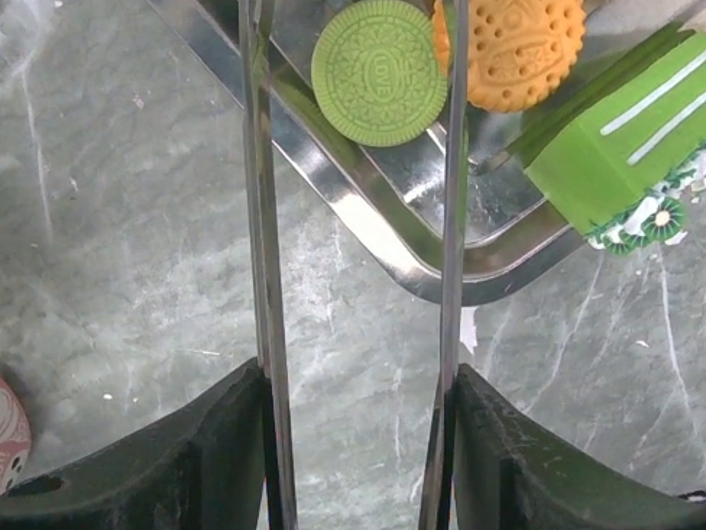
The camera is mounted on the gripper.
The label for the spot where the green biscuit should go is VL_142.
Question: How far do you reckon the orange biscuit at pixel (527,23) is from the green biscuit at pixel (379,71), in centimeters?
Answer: 4.7 cm or so.

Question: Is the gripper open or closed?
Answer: It is open.

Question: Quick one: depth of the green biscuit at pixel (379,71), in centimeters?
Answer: It's roughly 19.8 cm from the lens.

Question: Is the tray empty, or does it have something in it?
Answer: The tray has something in it.

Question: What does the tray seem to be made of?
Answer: The tray seems to be made of shiny metal.

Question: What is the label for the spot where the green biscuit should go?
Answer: The green biscuit should go to the spot labelled VL_142.

